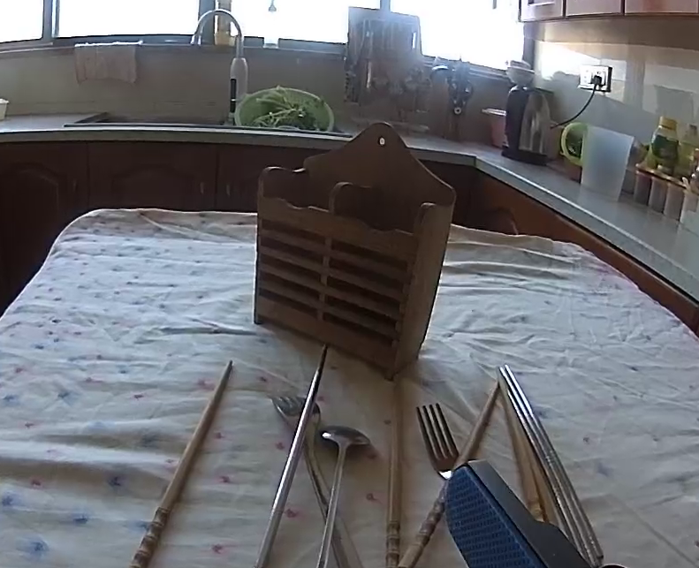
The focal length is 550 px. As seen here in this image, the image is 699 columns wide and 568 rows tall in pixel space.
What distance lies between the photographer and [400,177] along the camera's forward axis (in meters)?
0.448

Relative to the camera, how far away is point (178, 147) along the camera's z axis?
1.343 meters

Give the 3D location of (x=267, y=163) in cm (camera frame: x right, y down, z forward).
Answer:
(-20.9, -31.7, 140.4)

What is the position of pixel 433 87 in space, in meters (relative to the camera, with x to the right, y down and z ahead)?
(0.311, -0.665, 1.778)

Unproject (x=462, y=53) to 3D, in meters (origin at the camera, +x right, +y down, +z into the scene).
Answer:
(0.502, -0.929, 2.073)

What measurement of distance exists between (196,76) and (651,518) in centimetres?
185.2

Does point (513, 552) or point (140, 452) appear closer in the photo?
point (513, 552)

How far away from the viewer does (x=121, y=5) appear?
1807 mm

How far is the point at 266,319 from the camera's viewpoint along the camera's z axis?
47.8cm

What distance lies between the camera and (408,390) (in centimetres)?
41.2

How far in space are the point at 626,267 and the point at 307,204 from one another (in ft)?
2.073

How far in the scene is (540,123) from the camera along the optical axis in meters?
1.535

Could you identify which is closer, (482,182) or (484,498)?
(484,498)

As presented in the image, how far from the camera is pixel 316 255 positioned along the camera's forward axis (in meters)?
0.432

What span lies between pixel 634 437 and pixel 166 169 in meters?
1.275

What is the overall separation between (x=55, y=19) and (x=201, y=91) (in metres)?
0.722

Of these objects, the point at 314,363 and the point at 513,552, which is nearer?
the point at 513,552

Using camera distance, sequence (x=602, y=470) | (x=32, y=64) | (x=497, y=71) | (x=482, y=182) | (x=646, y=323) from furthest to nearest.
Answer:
(x=497, y=71)
(x=32, y=64)
(x=482, y=182)
(x=646, y=323)
(x=602, y=470)

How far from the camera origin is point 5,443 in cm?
27.0

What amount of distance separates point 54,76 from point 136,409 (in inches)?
71.90

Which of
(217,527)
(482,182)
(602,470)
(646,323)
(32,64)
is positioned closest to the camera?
(217,527)

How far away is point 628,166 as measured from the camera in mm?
1363

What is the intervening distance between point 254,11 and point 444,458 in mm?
1936
